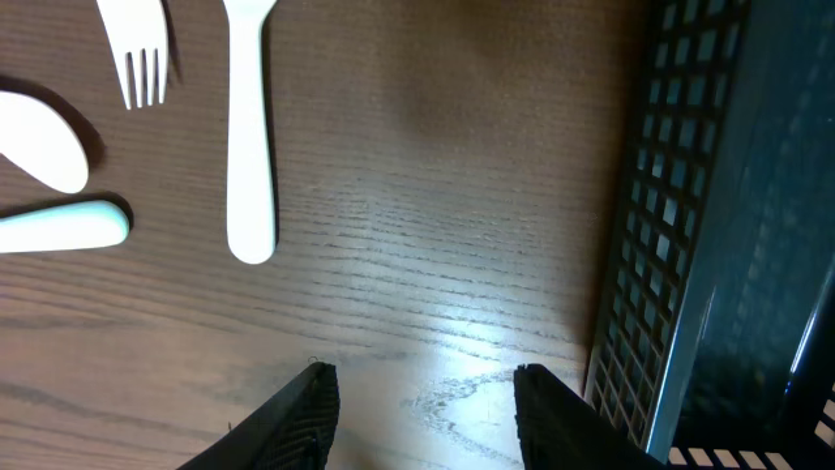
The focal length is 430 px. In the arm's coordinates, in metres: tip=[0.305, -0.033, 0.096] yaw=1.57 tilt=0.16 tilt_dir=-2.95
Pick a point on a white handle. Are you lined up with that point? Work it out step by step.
White handle: at (82, 226)
Going straight down, the gripper lands at: (426, 240)
Gap right in the image ≈ -0.161 m
Gap up in the image ≈ 0.006 m
Image right, in the arm's axes = (cos(yaw), sin(yaw)) = (cos(1.57), sin(1.57)) = (0.001, 1.000)
Image up, in the arm's axes = (-sin(yaw), cos(yaw)) = (-1.000, 0.001)
Move = gap right · image right + gap up · image up = -0.161 · (0.001, 1.000) + 0.006 · (-1.000, 0.001) = (-0.006, -0.161) m
Goal = tip + move = (0.305, -0.033) + (-0.006, -0.161) = (0.299, -0.194) m
Distance to move = √((-0.006)² + (-0.161)²) = 0.161 m
Lined up (within 0.02 m)? 0.161 ≥ 0.02, so no
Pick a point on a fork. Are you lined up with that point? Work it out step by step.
Fork: at (144, 30)
Going straight down, the gripper lands at: (426, 240)
Gap right in the image ≈ -0.116 m
Gap up in the image ≈ 0.090 m
Image right, in the arm's axes = (cos(yaw), sin(yaw)) = (cos(1.57), sin(1.57)) = (0.001, 1.000)
Image up, in the arm's axes = (-sin(yaw), cos(yaw)) = (-1.000, 0.001)
Move = gap right · image right + gap up · image up = -0.116 · (0.001, 1.000) + 0.090 · (-1.000, 0.001) = (-0.090, -0.116) m
Goal = tip + move = (0.305, -0.033) + (-0.090, -0.116) = (0.215, -0.149) m
Distance to move = √((-0.090)² + (-0.116)²) = 0.147 m
Lined up (within 0.02 m)? 0.147 ≥ 0.02, so no
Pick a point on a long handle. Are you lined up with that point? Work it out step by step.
Long handle: at (251, 210)
Going straight down, the gripper lands at: (426, 240)
Gap right in the image ≈ -0.080 m
Gap up in the image ≈ 0.015 m
Image right, in the arm's axes = (cos(yaw), sin(yaw)) = (cos(1.57), sin(1.57)) = (0.001, 1.000)
Image up, in the arm's axes = (-sin(yaw), cos(yaw)) = (-1.000, 0.001)
Move = gap right · image right + gap up · image up = -0.080 · (0.001, 1.000) + 0.015 · (-1.000, 0.001) = (-0.015, -0.080) m
Goal = tip + move = (0.305, -0.033) + (-0.015, -0.080) = (0.290, -0.113) m
Distance to move = √((-0.015)² + (-0.080)²) = 0.081 m
Lined up (within 0.02 m)? 0.081 ≥ 0.02, so no
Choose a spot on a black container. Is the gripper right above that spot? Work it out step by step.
Black container: at (711, 377)
Going straight down, the gripper lands at: (426, 240)
Gap right in the image ≈ 0.144 m
Gap up in the image ≈ -0.069 m
Image right, in the arm's axes = (cos(yaw), sin(yaw)) = (cos(1.57), sin(1.57)) = (0.001, 1.000)
Image up, in the arm's axes = (-sin(yaw), cos(yaw)) = (-1.000, 0.001)
Move = gap right · image right + gap up · image up = 0.144 · (0.001, 1.000) + (-0.069) · (-1.000, 0.001) = (0.069, 0.144) m
Goal = tip + move = (0.305, -0.033) + (0.069, 0.144) = (0.374, 0.111) m
Distance to move = √(0.069² + 0.144²) = 0.160 m
Lined up (within 0.02 m)? 0.160 ≥ 0.02, so no
